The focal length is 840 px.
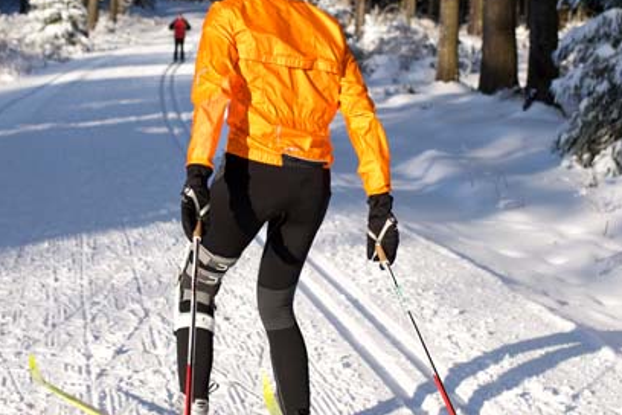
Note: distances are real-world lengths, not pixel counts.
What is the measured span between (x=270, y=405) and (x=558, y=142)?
7.78m

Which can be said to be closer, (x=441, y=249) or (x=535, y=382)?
(x=535, y=382)

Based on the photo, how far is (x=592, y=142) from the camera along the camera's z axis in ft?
34.9

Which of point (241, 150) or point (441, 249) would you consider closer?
point (241, 150)

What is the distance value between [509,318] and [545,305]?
19.1 inches

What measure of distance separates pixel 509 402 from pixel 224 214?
6.74ft

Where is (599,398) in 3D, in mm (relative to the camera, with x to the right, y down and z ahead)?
(1533, 1009, 4634)

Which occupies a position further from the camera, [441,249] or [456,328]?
[441,249]

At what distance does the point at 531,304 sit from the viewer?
6.20 metres

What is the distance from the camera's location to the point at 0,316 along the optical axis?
5396 mm

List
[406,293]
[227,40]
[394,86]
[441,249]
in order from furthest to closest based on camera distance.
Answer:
[394,86] → [441,249] → [406,293] → [227,40]

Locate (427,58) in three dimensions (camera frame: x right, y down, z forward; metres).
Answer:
(2.97, -3.85, 21.42)

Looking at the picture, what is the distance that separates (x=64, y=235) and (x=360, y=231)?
2.69 metres

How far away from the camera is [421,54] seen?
21725 millimetres

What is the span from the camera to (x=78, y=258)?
6687mm

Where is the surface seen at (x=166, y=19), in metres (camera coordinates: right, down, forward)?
(-10.26, -13.40, 58.05)

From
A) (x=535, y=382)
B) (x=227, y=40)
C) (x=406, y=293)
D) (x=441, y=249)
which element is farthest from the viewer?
(x=441, y=249)

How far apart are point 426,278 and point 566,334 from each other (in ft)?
4.15

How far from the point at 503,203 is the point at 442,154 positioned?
2.16 m

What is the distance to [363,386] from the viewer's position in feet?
15.2

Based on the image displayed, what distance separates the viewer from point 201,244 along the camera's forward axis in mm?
3548

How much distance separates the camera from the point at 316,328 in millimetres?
5442

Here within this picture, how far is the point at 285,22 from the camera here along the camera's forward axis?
3.34 metres
